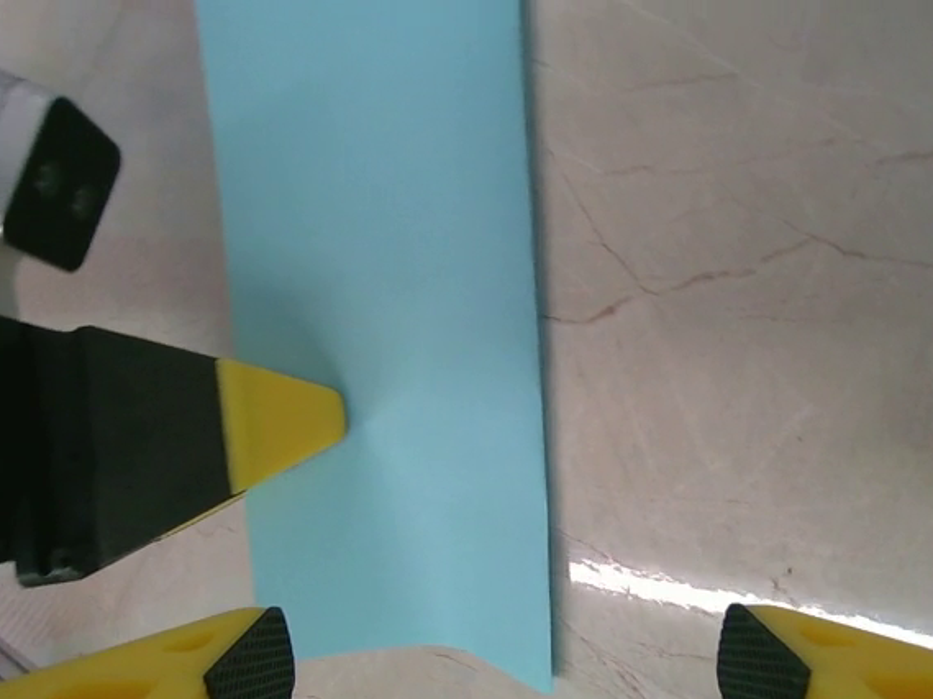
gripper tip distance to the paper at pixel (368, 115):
15.6 cm
